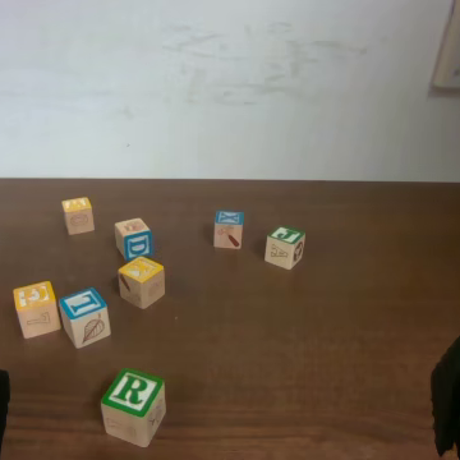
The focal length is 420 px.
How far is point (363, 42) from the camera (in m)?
0.536
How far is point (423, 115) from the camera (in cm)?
58.5
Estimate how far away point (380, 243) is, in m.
0.477
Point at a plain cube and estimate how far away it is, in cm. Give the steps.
Location: (286, 238)
Opposite edges: (282, 266), (287, 227)
Size in pixels = √((287 - 282)² + (266 - 227)²) = 39 px
Physical size ≈ 4.1 cm
Distance from the camera = focal length · physical size / size in pixels = 420 · 4.1 / 39 = 44.2 cm
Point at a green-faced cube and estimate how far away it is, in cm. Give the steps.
Location: (133, 403)
Opposite edges: (105, 395), (162, 417)
Size in pixels = √((162 - 105)² + (417 - 395)²) = 61 px
Physical size ≈ 4.0 cm
Distance from the camera = focal length · physical size / size in pixels = 420 · 4.0 / 61 = 27.5 cm
